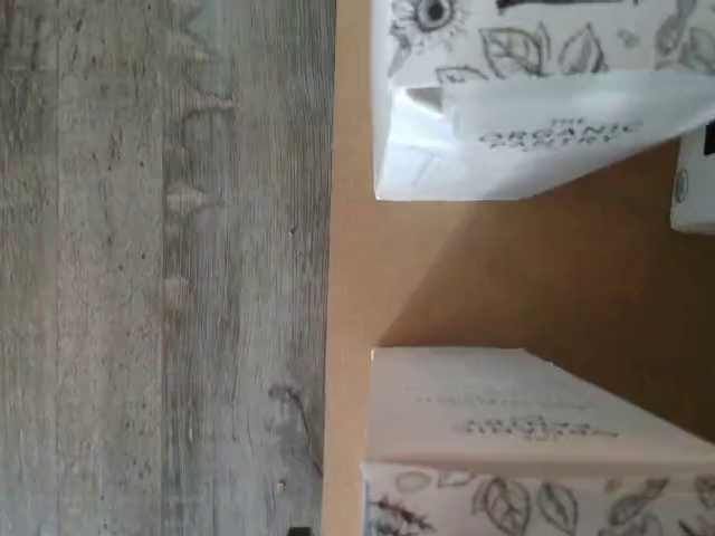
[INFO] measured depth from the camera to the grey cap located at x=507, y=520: Can't see any grey cap
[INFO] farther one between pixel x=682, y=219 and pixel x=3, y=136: Pixel x=3, y=136
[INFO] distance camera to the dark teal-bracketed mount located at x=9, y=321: Not in this picture
